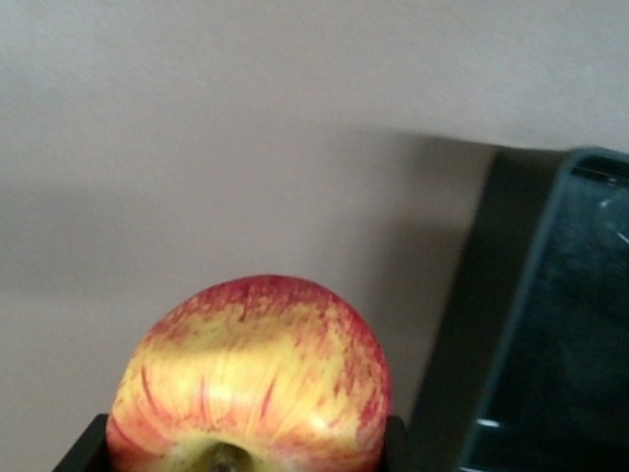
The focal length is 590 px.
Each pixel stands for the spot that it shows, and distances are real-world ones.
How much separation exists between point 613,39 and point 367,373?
303 mm

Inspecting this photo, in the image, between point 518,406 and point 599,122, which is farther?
point 518,406

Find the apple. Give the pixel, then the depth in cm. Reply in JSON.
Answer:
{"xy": [249, 430], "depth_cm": 11.8}

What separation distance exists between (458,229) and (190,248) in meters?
0.167

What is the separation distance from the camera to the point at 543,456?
0.412m

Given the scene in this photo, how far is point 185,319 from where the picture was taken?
136 mm

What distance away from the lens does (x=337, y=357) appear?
128 mm

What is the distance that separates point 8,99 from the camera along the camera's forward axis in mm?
328

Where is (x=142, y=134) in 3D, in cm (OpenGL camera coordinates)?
(-10.2, 6.0, -33.9)

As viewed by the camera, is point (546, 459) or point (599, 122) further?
point (546, 459)

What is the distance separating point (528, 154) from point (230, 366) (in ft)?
0.794

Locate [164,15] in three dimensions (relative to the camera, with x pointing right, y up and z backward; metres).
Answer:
(-0.084, 0.124, -0.324)

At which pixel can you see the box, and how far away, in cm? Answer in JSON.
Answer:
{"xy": [625, 354], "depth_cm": 39.6}

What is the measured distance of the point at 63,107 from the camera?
33.2 cm

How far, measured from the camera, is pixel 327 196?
356mm

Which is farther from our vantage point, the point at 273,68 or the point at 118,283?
the point at 118,283

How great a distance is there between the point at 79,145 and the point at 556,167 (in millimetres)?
258

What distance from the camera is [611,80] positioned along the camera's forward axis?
1.151 ft

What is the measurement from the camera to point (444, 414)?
0.330 m
